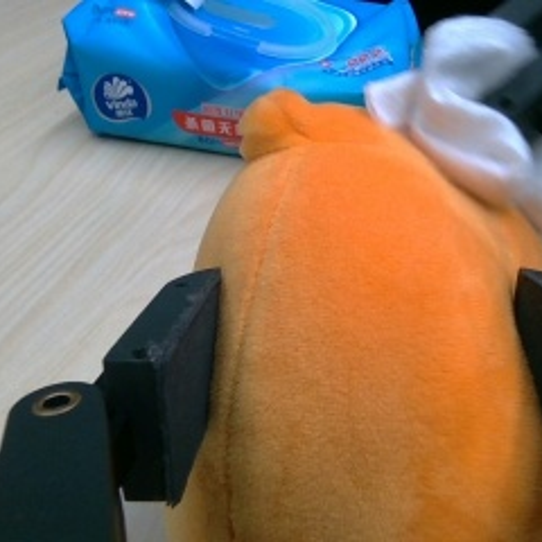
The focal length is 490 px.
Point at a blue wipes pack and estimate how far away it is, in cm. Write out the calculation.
Pixel: (175, 62)
Edges: (62, 76), (382, 76)
Span in the image = 382 - 62 = 320 px
True span ~ 18.2 cm
Distance from the camera = focal length * true span / span in the image = 490 * 18.2 / 320 = 27.9 cm
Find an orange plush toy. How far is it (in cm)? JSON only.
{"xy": [380, 441], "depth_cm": 7.9}
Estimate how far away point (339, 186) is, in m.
0.097
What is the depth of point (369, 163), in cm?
10.0
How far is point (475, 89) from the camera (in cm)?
13.0
